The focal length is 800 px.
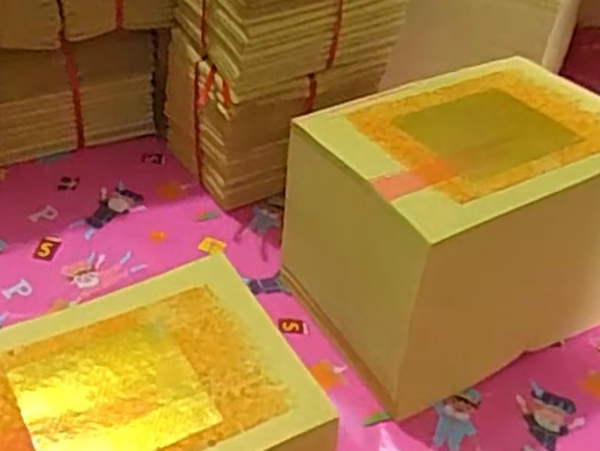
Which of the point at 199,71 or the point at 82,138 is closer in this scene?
the point at 199,71

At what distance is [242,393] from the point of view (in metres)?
0.507

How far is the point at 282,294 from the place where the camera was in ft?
2.140

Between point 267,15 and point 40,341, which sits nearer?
point 40,341

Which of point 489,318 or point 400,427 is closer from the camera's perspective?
point 400,427

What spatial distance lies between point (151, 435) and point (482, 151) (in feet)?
0.933

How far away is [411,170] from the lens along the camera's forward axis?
1.740ft

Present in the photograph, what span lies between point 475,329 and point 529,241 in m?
0.095

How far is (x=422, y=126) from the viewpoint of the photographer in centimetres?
57.8

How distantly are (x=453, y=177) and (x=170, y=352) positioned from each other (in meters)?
0.218

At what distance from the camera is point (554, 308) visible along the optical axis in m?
0.617

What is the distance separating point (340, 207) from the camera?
56.9 centimetres

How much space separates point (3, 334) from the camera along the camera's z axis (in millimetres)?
516

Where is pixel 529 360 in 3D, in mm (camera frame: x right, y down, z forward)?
(172, 101, 624)

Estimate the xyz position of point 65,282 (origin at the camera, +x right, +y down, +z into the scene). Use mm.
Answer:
(-190, 47, 637)

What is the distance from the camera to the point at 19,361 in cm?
50.4

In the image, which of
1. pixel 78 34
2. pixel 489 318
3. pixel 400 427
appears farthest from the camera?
pixel 78 34

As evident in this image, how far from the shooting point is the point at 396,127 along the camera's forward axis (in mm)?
576

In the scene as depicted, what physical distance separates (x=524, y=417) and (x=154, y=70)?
43.6cm

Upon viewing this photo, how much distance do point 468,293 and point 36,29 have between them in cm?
40.0

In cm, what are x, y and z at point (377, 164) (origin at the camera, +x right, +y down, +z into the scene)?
(5.1, -4.1, 53.4)

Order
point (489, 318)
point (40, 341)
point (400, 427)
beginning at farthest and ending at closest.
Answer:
point (489, 318) > point (400, 427) > point (40, 341)

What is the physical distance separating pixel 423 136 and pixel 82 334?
0.889 feet
